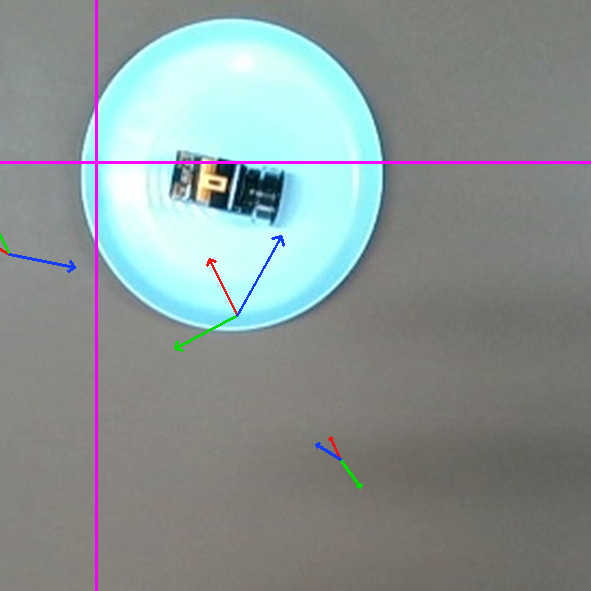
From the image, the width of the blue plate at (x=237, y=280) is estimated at 18.6 cm.
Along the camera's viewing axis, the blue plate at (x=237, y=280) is 53.6 cm out.
